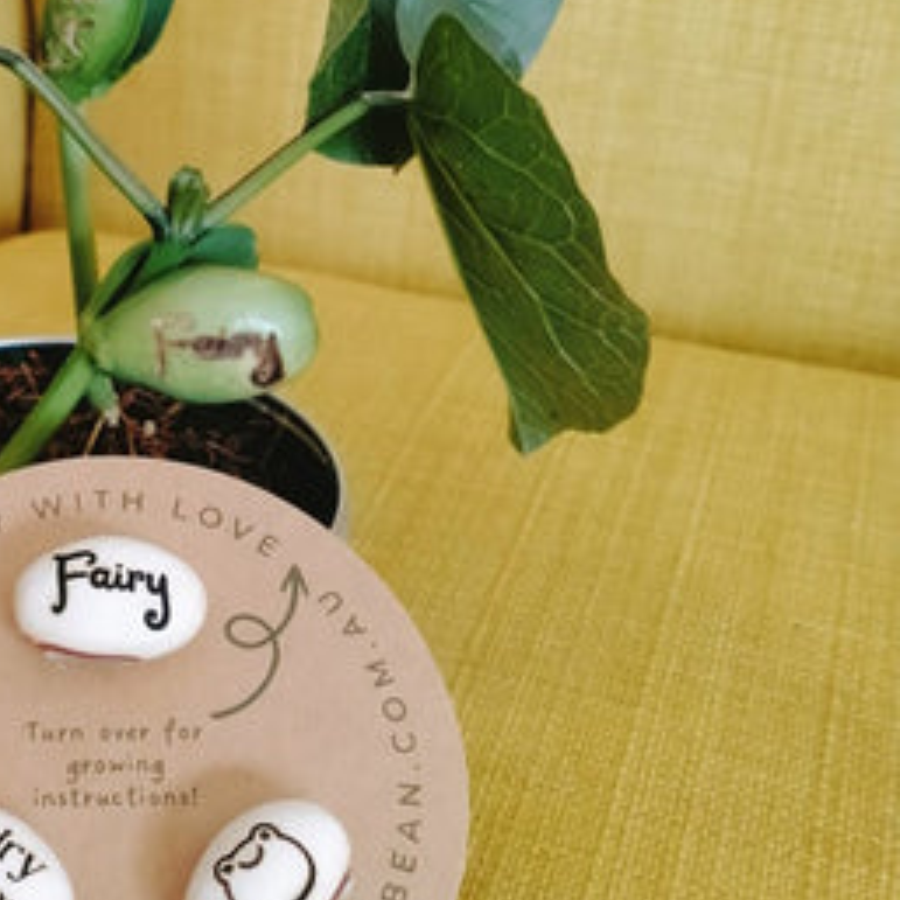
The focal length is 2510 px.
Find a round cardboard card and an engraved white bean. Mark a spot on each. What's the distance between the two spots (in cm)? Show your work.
Round cardboard card: at (113, 810), depth: about 33.1 cm
Engraved white bean: at (110, 600), depth: about 32.6 cm
Gap in the image plane: about 2.8 cm
Depth gap = 33.1 - 32.6 = 0.5 cm
Distance = sqrt(gap in the image plane^2 + depth gap^2) = sqrt(2.8^2 + 0.5^2) = 2.8 cm
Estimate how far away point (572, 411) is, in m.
0.346
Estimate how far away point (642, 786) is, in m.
0.381
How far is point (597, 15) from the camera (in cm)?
51.7
